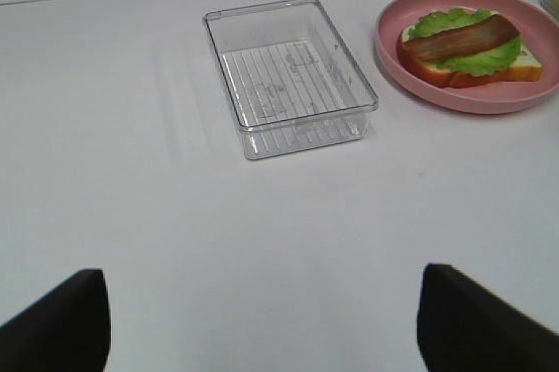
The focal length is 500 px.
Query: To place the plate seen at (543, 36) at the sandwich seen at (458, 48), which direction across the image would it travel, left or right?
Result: Left.
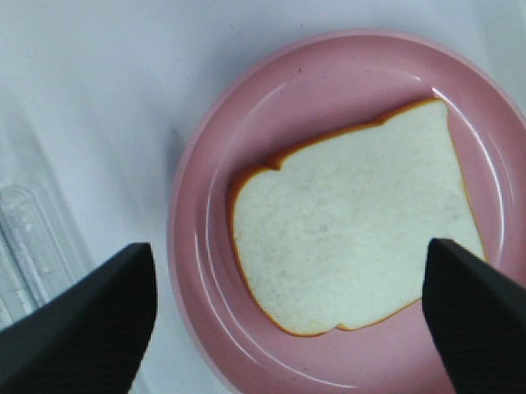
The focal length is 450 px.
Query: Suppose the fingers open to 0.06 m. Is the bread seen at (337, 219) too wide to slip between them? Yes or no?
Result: Yes.
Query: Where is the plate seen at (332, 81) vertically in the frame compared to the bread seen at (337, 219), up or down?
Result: Up.
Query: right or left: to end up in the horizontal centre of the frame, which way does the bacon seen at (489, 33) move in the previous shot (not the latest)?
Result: Left.
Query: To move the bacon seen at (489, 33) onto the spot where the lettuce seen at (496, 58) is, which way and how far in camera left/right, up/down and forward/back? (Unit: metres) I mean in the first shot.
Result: 0.001 m right, 0.031 m down, 0.015 m back.
